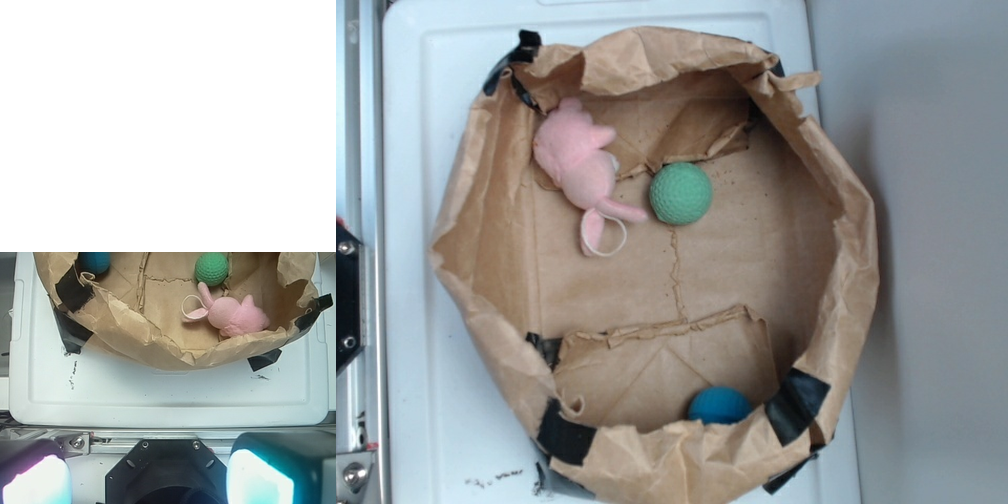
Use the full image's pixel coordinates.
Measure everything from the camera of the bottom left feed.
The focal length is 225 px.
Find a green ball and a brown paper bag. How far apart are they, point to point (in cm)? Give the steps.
Green ball: pixel (212, 268), depth ≈ 26.2 cm
Brown paper bag: pixel (138, 324), depth ≈ 17.0 cm
Offset across the image ≈ 12.5 cm
Depth offset = 26.2 − 17.0 = 9.2 cm
Total distance = √(offset across the image² + depth offset²) = √(12.5² + 9.2²) = 15.5 cm
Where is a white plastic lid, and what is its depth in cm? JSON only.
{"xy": [164, 391], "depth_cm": 28.6}
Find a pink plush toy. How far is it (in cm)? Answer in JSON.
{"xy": [231, 314], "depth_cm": 26.1}
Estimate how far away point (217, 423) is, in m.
0.280
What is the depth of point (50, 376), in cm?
29.3
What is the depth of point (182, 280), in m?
0.289
